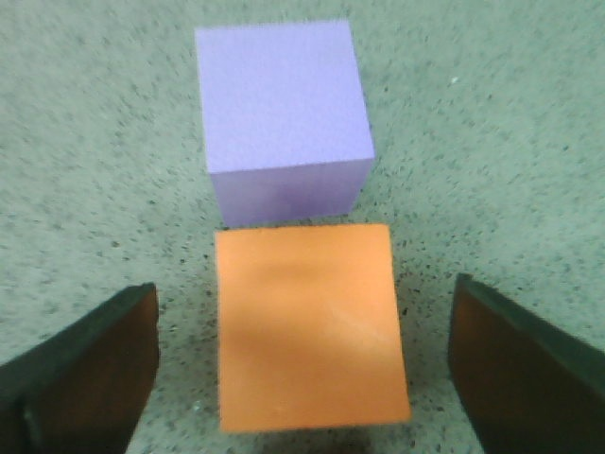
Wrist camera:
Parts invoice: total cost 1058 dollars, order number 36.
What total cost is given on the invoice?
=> 1058 dollars
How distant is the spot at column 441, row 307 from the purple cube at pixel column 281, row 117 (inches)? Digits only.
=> 4.4
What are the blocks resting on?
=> A grey-green speckled surface
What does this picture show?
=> A close view from above of a purple cube and an orange cube next to each other on a speckled surface, with two dark gripper fingers at the lower edges.
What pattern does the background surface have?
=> Small speckles
